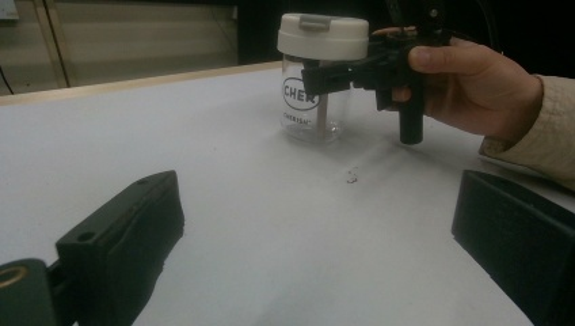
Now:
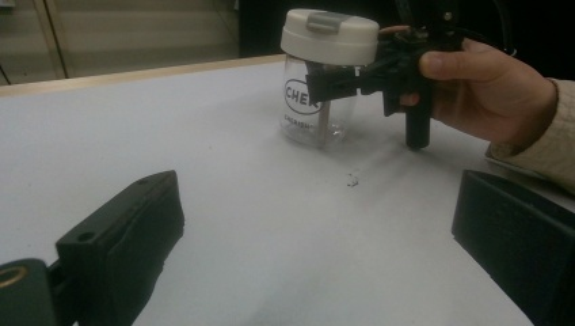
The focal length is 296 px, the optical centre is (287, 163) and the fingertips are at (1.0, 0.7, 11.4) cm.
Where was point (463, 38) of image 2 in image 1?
[450, 36]
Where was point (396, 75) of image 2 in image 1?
[386, 67]
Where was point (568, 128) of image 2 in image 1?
[554, 120]
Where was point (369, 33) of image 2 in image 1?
[359, 29]
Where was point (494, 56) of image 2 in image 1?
[480, 50]
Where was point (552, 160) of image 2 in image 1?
[542, 153]
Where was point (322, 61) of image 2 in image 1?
[315, 57]
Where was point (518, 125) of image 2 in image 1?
[506, 118]
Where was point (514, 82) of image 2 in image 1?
[500, 74]
